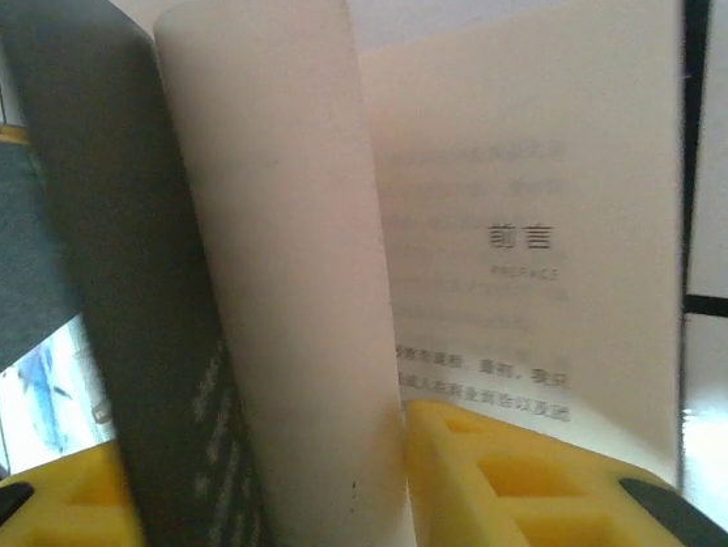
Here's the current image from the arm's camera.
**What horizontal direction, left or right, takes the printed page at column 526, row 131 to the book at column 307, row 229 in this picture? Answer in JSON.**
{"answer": "left"}

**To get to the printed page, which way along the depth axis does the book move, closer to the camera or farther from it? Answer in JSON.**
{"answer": "farther"}

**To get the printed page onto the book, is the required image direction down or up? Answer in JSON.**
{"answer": "down"}

